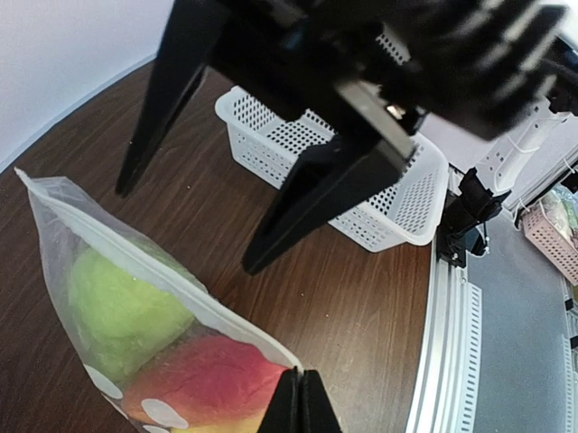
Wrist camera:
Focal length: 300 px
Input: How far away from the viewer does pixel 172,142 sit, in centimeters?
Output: 46cm
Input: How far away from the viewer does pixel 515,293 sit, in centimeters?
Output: 52cm
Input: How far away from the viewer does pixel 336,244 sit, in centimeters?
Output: 45cm
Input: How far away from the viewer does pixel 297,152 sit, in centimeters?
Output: 53cm
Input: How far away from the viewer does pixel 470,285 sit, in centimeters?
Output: 49cm
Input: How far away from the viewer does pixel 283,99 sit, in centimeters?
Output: 14cm
